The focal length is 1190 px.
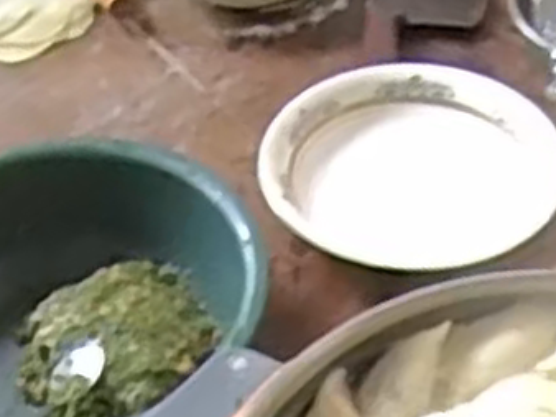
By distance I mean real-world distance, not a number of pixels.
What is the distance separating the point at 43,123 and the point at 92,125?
37 mm

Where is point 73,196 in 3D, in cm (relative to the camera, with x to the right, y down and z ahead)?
(-12.7, -0.8, 73.8)

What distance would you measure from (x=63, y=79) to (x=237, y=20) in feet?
0.483

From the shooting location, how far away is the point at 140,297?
71.1cm

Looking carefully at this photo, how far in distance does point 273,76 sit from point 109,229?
22.2 centimetres

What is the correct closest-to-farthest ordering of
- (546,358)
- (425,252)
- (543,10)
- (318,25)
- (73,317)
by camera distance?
(546,358)
(73,317)
(425,252)
(543,10)
(318,25)

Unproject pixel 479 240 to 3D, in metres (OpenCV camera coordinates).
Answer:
(0.132, 0.021, 0.785)

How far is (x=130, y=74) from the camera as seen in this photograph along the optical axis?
0.921 meters

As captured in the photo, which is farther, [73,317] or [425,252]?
[425,252]

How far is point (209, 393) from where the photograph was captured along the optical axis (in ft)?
1.567

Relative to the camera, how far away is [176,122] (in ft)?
2.896

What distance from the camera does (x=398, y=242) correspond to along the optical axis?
0.780 m

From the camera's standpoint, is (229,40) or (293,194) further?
(229,40)

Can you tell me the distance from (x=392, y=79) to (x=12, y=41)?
1.044 feet

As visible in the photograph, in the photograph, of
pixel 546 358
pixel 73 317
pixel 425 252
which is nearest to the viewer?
pixel 546 358

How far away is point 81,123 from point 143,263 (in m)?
0.167

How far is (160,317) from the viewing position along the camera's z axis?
2.304 ft

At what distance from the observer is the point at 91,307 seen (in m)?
0.700

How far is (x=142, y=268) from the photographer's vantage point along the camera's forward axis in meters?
0.751

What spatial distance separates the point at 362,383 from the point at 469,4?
53.5cm

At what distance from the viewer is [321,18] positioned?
3.165ft

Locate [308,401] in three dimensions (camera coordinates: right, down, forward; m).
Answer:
(0.012, 0.077, 0.478)

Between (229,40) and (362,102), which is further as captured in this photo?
(229,40)
